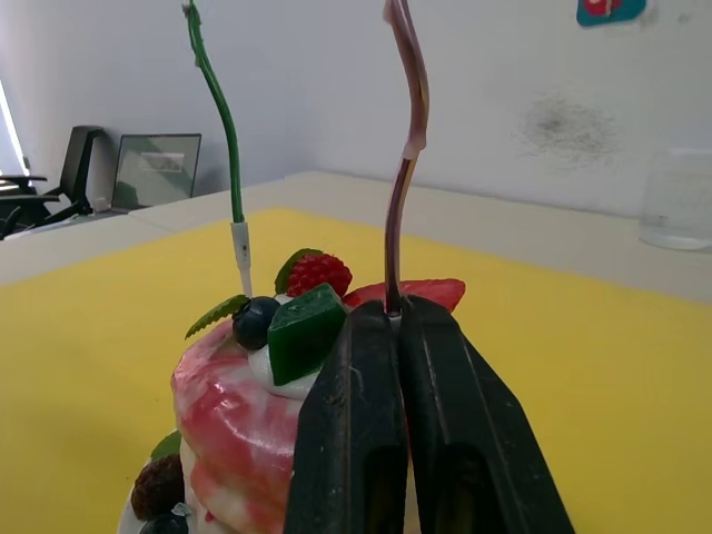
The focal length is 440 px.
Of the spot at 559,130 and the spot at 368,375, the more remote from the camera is the spot at 559,130.
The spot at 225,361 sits 12 centimeters from the camera.
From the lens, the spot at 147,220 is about 64 centimeters away.
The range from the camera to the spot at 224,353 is 13 centimeters.
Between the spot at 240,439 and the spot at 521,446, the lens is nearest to the spot at 521,446.
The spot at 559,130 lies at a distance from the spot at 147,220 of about 63 centimeters.
